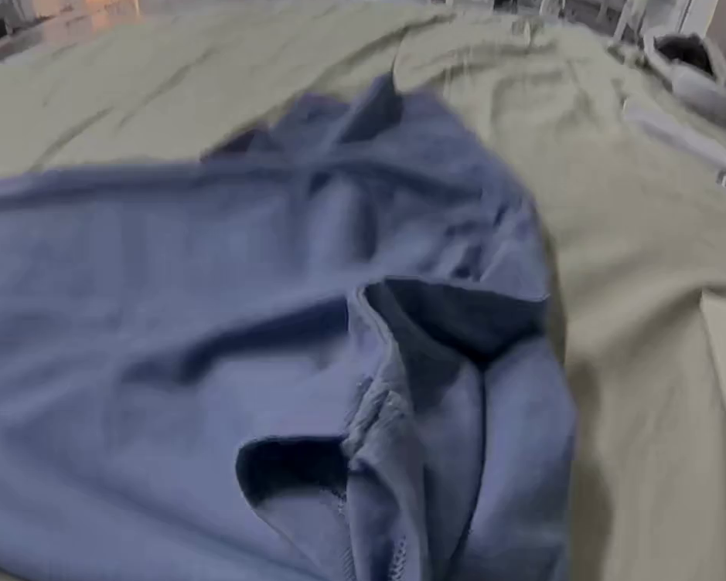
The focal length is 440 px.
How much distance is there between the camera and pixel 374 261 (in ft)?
0.807

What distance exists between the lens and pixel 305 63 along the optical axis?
0.483 m

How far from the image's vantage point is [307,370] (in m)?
0.196

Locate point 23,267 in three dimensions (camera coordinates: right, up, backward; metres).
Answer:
(-0.243, 0.034, -0.262)

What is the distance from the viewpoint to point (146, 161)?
334 millimetres

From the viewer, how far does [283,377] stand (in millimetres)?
193

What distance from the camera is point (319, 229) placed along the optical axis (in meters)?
0.265

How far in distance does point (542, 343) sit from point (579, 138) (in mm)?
281

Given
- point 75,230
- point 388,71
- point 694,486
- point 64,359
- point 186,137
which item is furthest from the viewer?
point 388,71

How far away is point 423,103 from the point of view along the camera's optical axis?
392 mm

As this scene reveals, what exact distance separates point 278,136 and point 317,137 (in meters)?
0.031

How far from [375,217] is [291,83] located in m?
0.254

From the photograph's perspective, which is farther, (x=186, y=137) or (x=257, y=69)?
(x=257, y=69)

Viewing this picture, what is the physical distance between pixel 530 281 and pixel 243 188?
0.195 meters

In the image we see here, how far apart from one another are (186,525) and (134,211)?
22.7 cm

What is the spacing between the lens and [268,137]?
345 mm

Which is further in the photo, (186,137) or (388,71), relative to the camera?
(388,71)

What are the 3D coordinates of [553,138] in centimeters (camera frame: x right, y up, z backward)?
(16.8, 14.8, -37.4)

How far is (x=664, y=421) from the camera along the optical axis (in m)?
0.182

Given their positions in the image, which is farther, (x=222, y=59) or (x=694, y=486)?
(x=222, y=59)

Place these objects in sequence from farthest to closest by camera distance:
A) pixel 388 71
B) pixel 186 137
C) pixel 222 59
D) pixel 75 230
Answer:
pixel 222 59 → pixel 388 71 → pixel 186 137 → pixel 75 230

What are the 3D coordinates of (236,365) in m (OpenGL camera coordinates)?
(-0.060, -0.033, -0.202)

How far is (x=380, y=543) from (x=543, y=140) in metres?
0.376
